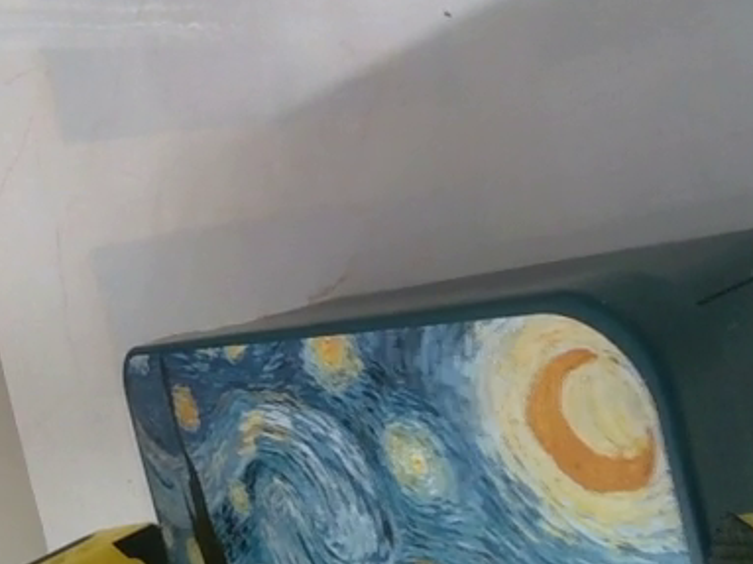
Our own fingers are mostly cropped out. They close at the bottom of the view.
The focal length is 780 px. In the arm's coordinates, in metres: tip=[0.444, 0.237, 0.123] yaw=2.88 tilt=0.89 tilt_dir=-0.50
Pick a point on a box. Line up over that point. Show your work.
Box: pixel (461, 525)
Spot straight below the gripper: (518, 458)
Gap right in the image ≈ -0.011 m
Gap up in the image ≈ -0.017 m
Image right, in the arm's axes = (cos(yaw), sin(yaw)) = (cos(2.88), sin(2.88)) = (-0.966, 0.259)
Image up, in the arm's axes = (-sin(yaw), cos(yaw)) = (-0.259, -0.966)
Move = gap right * image right + gap up * image up = -0.011 * (-0.966, 0.259) + (-0.017) * (-0.259, -0.966) = (0.015, 0.014) m
Goal = tip + move = (0.444, 0.237) + (0.015, 0.014) = (0.459, 0.251) m
Distance to move = sqrt(0.015^2 + 0.014^2) = 0.021 m
Lined up already (within 0.02 m)? 0.021 >= 0.02, so no
